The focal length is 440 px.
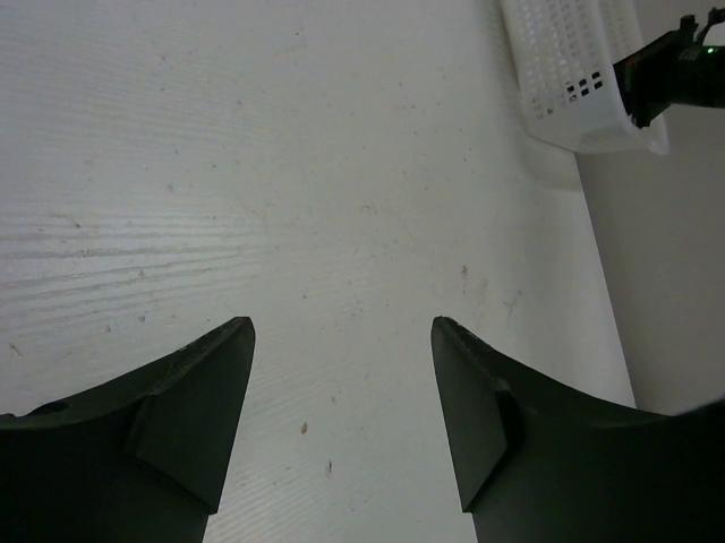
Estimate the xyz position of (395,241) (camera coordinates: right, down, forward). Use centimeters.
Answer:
(2.9, -2.6, 31.1)

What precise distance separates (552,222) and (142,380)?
52.6 cm

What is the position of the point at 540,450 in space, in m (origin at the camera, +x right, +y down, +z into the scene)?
(0.027, 0.025, 0.062)

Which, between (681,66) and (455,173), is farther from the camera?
(681,66)

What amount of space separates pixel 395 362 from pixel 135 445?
22.6cm

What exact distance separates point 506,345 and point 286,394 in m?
0.242

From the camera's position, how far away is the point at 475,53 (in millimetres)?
462

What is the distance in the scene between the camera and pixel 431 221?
13.61 inches

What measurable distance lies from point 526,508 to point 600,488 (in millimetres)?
21

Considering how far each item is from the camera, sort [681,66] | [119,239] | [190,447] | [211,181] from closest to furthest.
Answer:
[190,447]
[119,239]
[211,181]
[681,66]

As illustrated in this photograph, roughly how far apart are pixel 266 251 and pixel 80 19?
0.128 m

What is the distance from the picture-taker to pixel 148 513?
0.253 feet

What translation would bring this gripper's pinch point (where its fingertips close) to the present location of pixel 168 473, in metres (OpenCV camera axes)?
(-0.031, 0.021, -0.066)

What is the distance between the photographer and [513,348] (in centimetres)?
40.3

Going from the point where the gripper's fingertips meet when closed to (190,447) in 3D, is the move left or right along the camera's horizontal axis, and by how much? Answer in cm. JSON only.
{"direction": "left", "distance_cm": 3.1}

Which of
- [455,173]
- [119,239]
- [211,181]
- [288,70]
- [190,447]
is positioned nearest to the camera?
[190,447]

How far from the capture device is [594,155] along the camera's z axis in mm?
672

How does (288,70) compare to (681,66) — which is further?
(681,66)

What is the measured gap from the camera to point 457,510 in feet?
1.001

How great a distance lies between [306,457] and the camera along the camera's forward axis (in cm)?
22.7

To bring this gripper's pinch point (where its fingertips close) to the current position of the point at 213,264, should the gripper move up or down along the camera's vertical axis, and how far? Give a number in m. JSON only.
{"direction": "up", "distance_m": 0.023}

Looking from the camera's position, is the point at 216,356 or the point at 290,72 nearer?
the point at 216,356

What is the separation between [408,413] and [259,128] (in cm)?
19.7

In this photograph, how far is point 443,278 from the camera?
0.343m

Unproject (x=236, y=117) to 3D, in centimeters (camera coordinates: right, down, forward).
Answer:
(-6.3, -8.6, 23.4)

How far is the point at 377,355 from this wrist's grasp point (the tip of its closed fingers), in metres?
0.133

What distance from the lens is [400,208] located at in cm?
32.1
